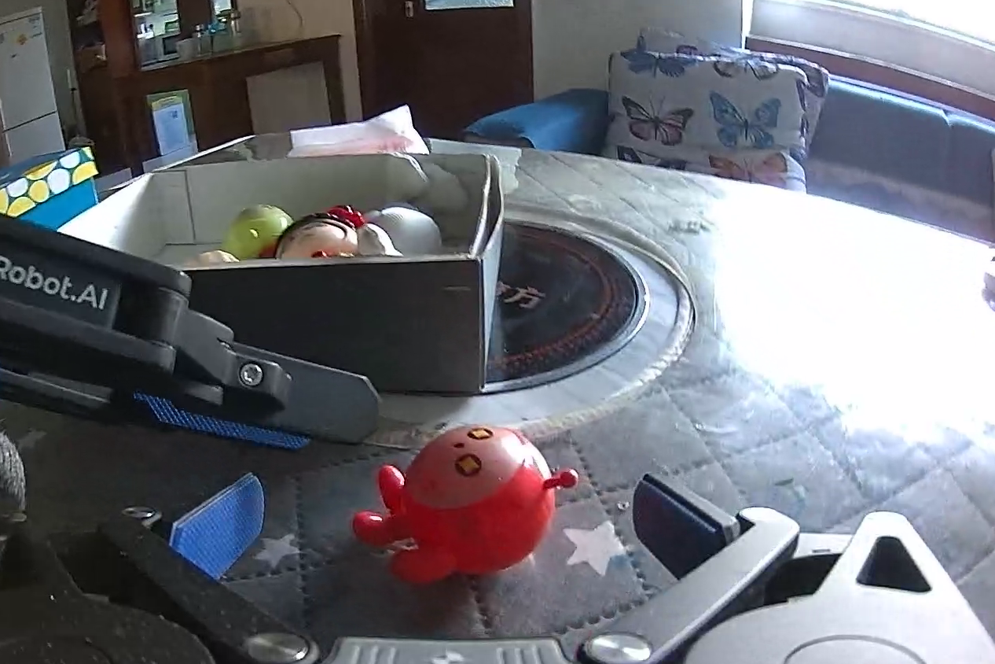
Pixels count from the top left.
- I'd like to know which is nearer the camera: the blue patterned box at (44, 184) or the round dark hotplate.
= round dark hotplate
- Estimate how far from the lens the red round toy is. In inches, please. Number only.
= 6.5
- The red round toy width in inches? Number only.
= 1.9
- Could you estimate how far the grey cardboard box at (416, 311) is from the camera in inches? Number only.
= 10.3
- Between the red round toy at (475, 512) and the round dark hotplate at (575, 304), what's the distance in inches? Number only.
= 8.6
